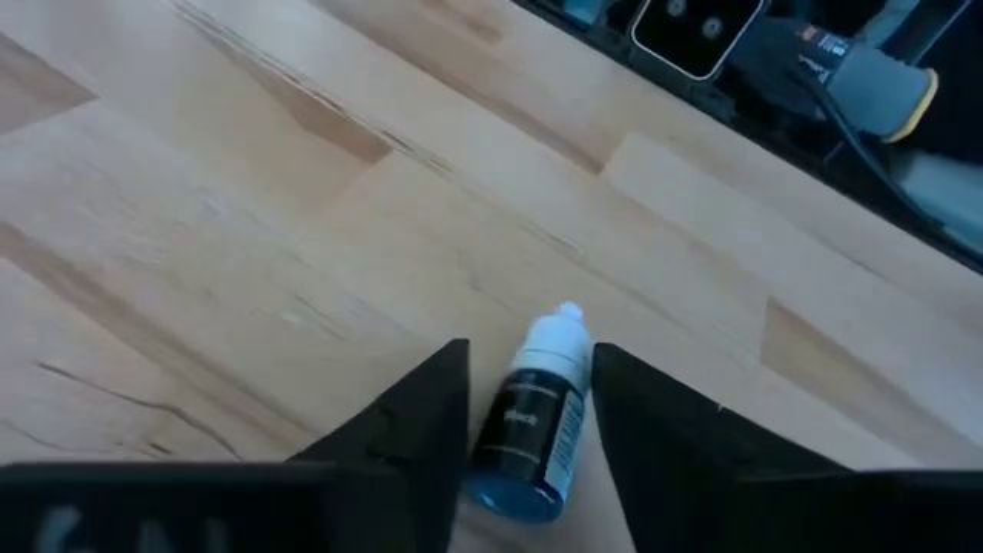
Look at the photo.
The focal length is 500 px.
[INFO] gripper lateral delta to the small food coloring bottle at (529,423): 0.4 centimeters to the left.
